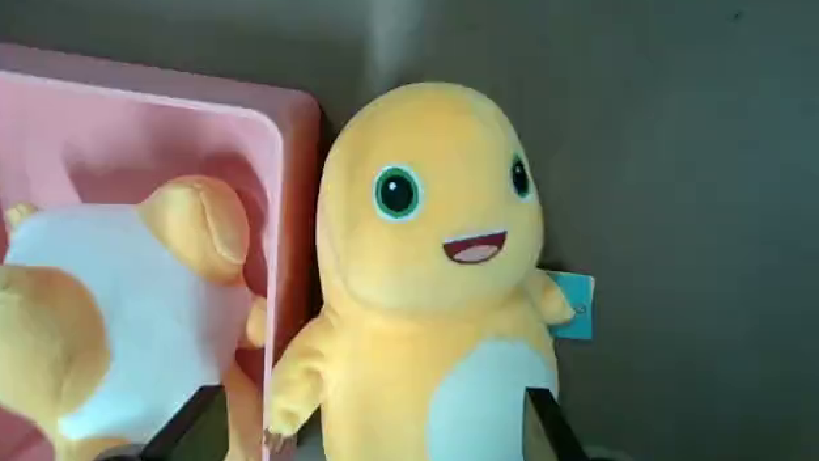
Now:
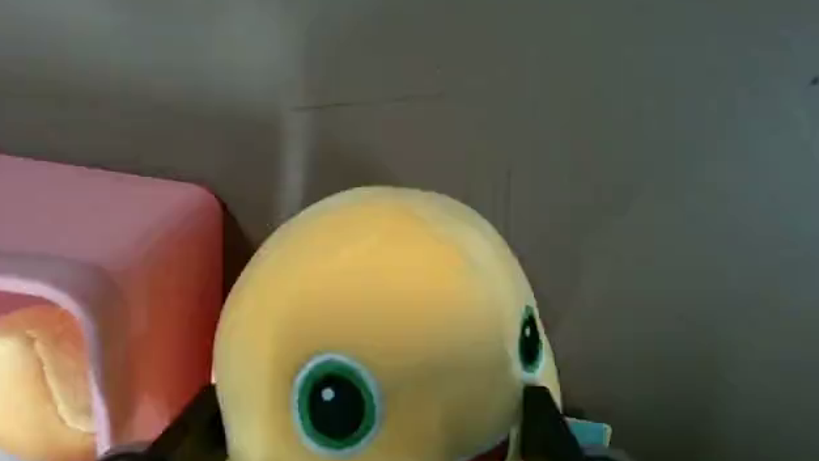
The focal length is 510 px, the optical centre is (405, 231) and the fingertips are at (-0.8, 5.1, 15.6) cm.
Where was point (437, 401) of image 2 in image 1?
[455, 194]
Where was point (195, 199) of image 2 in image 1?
[306, 98]
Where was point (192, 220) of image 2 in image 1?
[305, 109]
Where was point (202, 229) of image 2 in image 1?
[310, 117]
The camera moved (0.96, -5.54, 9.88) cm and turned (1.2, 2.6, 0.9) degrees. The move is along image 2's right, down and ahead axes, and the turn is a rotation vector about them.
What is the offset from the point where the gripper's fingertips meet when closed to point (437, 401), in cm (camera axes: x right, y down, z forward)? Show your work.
In image 1: (455, 194)
Lens distortion: small
Without the rotation = (455, 194) rotated by (-1.2, -2.6, -0.9) degrees = (431, 204)
Parallax in y = 204 − 401 = -197 px
Pixels from centre = 204 − 231 = -27 px
Depth = (focal length × move down − pixels from centre × move ahead) ÷ parallax = (510 × (-5.54) − (-27) × 9.88) ÷ (-197) = (-2825.4 − (-266.76)) ÷ (-197) = -2558.64 ÷ (-197) = 13.0 cm
Right of the camera = (x − centre x) × depth ÷ focal length = (437 − 405) × 13.0 ÷ 510 = 0.8 cm
Down from the camera = (y − centre y) × depth ÷ focal length = (401 − 231) × 13.0 ÷ 510 = 4.3 cm
From the fingertips = (right, down, depth) − fingertips = (0.8, 4.3, 13.0) − (-0.8, 5.1, 15.6) = (1.6, -0.8, -2.6) cm
Between the fingers? maybe
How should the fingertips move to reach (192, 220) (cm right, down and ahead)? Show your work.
In image 1: (305, 109)
Lens distortion: small
Without the rotation = (305, 109) rotated by (-1.2, -2.6, -0.9) degrees = (279, 121)
Parallax in y = 121 − 220 = -99 px
Pixels from centre = 121 − 231 = -110 px
Depth = (focal length × move down − pixels from centre × move ahead) ÷ parallax = (510 × (-5.54) − (-110) × 9.88) ÷ (-99) = (-2825.4 − (-1086.8)) ÷ (-99) = -1738.6 ÷ (-99) = 17.6 cm
Right of the camera = (x − centre x) × depth ÷ focal length = (192 − 405) × 17.6 ÷ 510 = -7.4 cm
Down from the camera = (y − centre y) × depth ÷ focal length = (220 − 231) × 17.6 ÷ 510 = -0.4 cm
From the fingertips = (right, down, depth) − fingertips = (-7.4, -0.4, 17.6) − (-0.8, 5.1, 15.6) = (-6.6, -5.5, 2.0) cm
Between the fingers? no
